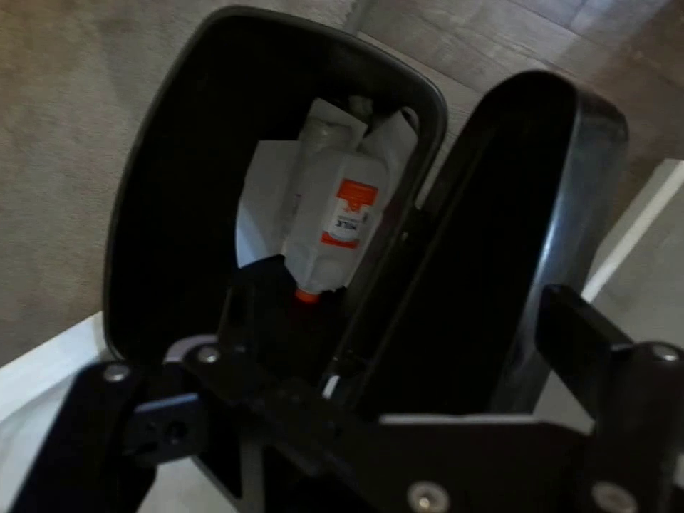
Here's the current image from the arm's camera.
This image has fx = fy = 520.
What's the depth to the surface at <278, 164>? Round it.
It's 35in away.

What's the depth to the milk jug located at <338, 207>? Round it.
It's 31in away.

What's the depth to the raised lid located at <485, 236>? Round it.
It's 15in away.

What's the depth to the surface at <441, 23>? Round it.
It's 38in away.

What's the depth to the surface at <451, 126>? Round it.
It's 40in away.

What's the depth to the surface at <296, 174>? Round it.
It's 36in away.

